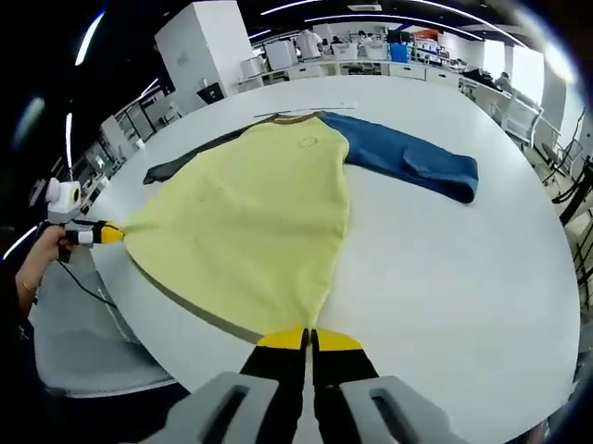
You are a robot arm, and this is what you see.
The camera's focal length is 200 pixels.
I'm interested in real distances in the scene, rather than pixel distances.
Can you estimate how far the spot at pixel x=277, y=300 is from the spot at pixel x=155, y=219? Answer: It comes to 26.2 centimetres.
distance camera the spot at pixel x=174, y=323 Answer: The camera is 15.7 centimetres from the spot at pixel x=174, y=323.
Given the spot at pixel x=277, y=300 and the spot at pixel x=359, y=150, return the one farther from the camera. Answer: The spot at pixel x=359, y=150 is the more distant one.
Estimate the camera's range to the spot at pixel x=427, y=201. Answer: Estimated at 18.3 centimetres.
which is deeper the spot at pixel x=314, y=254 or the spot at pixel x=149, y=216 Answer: The spot at pixel x=149, y=216 is further away.
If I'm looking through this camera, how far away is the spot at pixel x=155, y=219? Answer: Maybe 25.2 centimetres.
